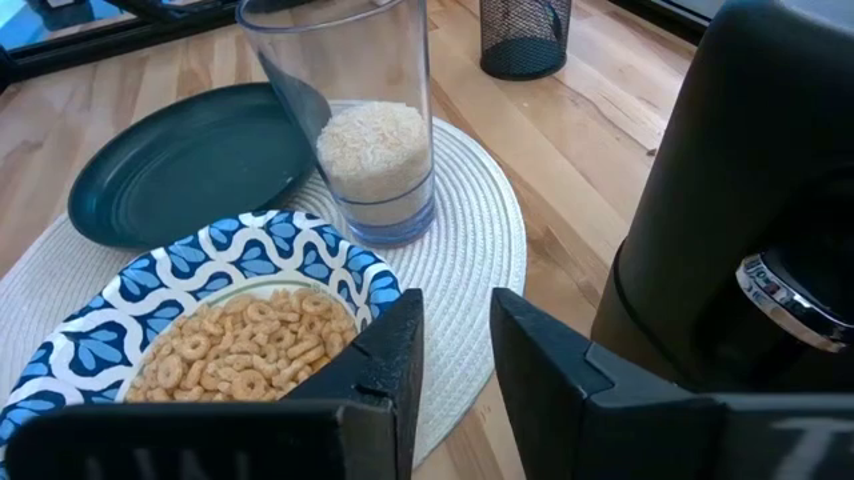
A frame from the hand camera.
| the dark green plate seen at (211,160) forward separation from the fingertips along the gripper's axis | 26.9 cm. |
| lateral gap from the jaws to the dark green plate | Left 19.6 cm. |
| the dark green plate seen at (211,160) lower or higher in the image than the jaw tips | Higher. |
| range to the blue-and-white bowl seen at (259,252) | 25.6 cm. |
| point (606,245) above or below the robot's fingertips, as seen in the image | Above. |
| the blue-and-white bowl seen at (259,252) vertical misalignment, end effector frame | Down 4.0 cm. |
